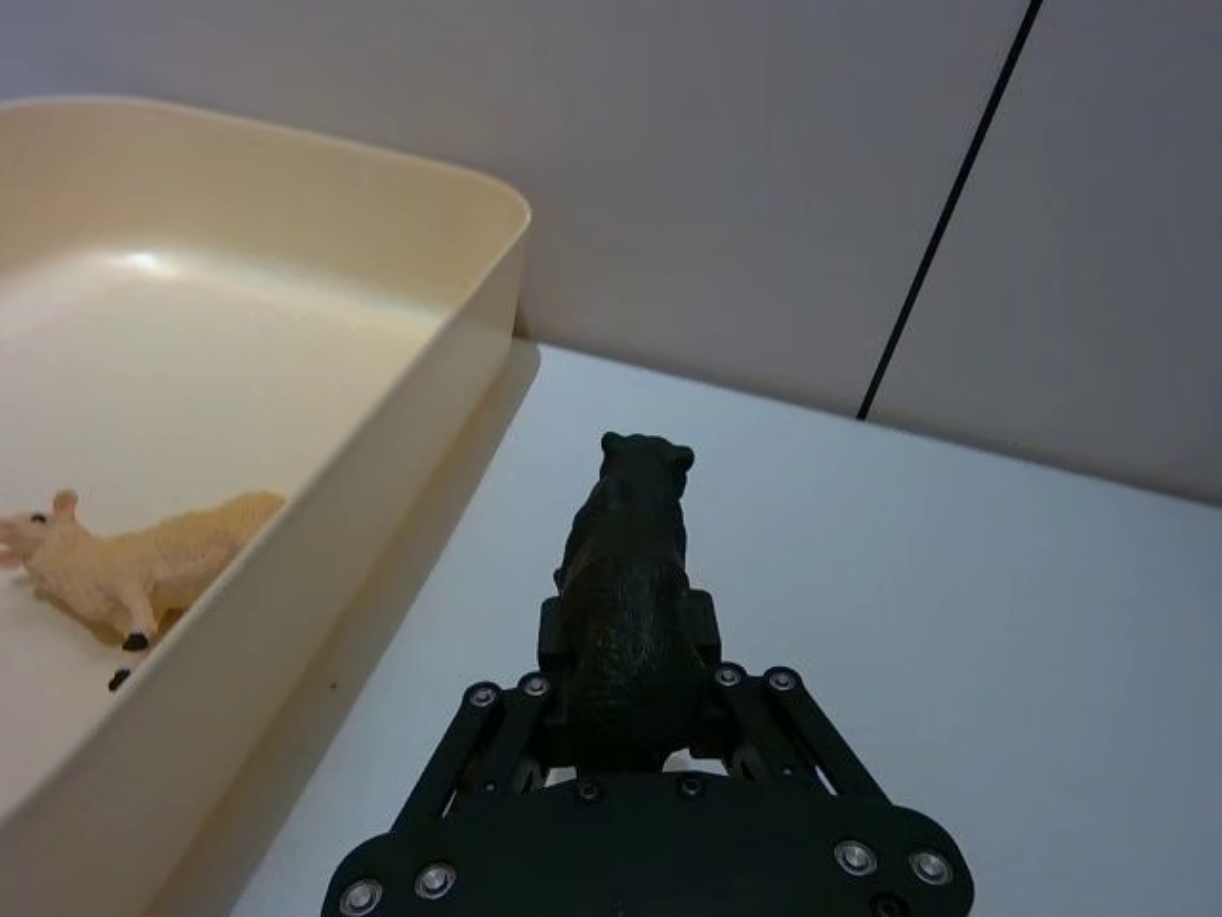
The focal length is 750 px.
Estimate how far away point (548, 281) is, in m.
0.393
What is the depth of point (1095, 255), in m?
0.339
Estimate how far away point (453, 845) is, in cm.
10.4
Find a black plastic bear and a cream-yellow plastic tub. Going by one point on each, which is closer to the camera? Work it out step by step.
Black plastic bear: at (621, 577), depth ≈ 15.3 cm
Cream-yellow plastic tub: at (243, 306), depth ≈ 38.2 cm
Depths: 15.3 < 38.2
Answer: black plastic bear
